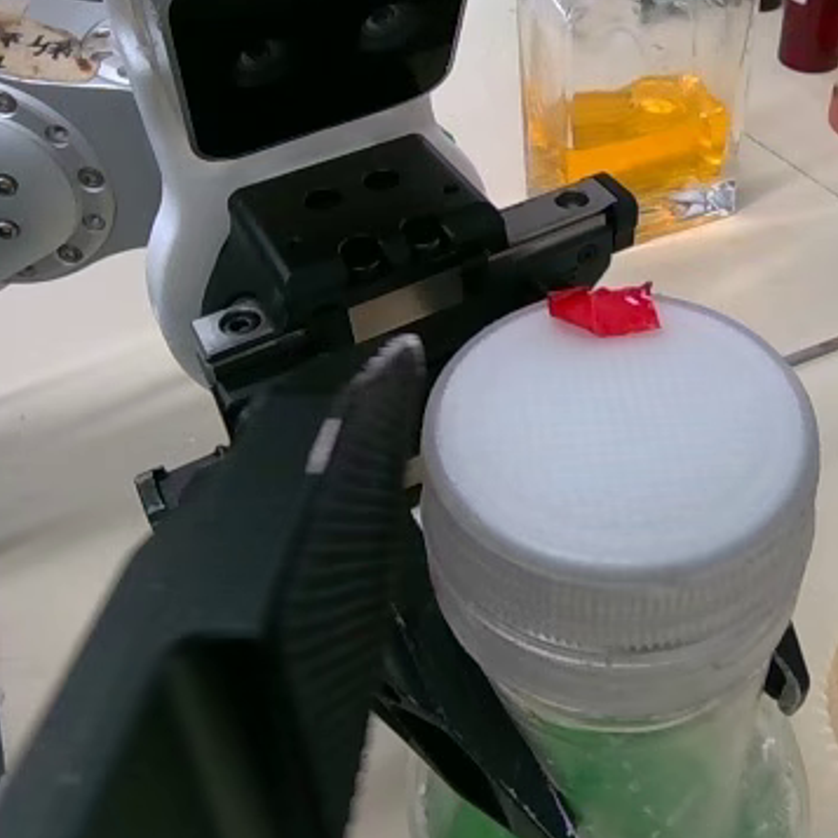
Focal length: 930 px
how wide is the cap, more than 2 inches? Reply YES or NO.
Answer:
NO
